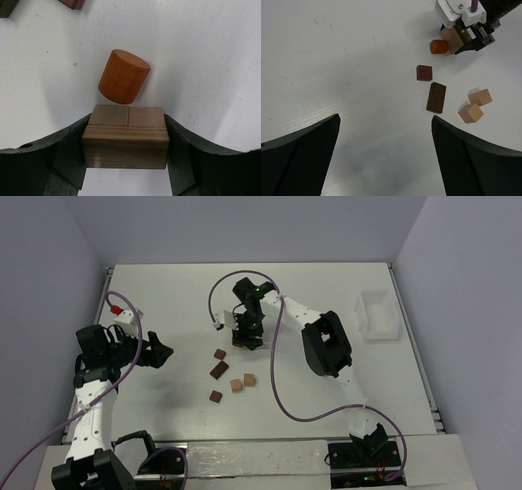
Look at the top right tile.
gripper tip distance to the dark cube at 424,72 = 206 millimetres
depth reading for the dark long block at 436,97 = 321 millimetres
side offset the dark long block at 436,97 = right by 96 millimetres
